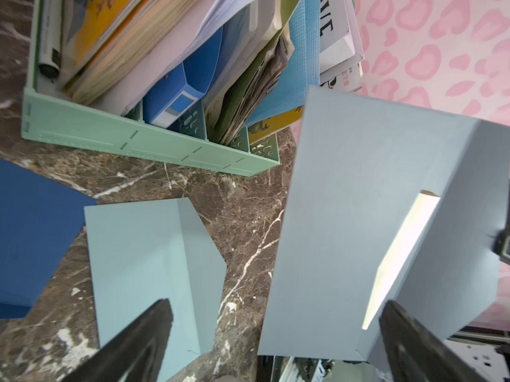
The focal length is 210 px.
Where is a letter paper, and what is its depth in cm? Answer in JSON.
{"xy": [397, 255], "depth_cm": 15.0}
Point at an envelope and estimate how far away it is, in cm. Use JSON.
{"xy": [351, 212], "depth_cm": 13.6}
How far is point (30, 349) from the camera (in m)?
0.199
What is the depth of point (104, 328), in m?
0.240
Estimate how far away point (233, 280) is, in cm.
38.5
